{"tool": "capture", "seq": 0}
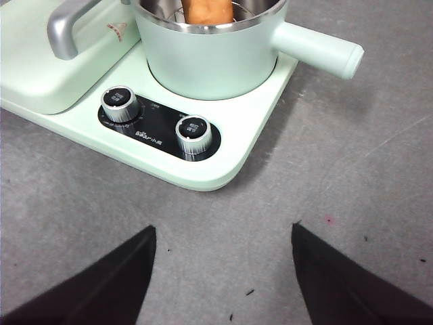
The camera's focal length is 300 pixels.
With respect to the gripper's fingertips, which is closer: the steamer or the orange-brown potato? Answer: steamer
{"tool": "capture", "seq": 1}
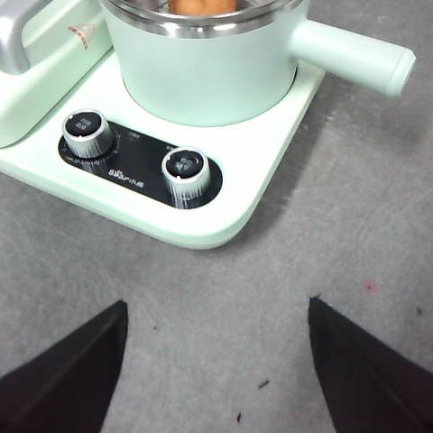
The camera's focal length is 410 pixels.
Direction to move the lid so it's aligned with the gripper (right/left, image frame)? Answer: right
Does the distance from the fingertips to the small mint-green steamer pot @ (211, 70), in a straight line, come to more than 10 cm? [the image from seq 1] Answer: yep
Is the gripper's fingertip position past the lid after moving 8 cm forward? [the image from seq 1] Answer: nope
